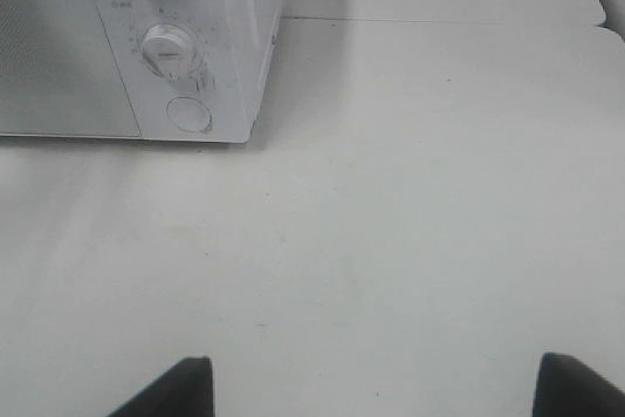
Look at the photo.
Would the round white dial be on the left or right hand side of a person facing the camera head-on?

Right

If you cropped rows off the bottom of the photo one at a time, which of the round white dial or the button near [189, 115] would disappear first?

The button

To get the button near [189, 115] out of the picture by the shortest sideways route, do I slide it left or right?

Left

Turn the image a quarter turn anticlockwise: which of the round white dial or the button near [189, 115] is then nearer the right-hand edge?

The button

